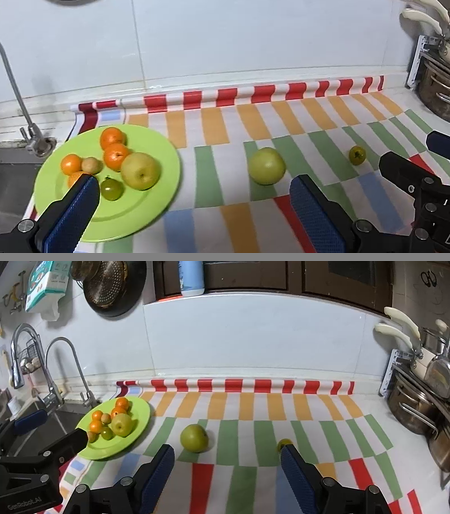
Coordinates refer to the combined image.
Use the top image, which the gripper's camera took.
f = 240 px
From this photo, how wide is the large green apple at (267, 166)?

That'd be about 4.9 centimeters.

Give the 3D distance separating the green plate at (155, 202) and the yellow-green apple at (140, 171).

Around 4.3 centimeters, point to point.

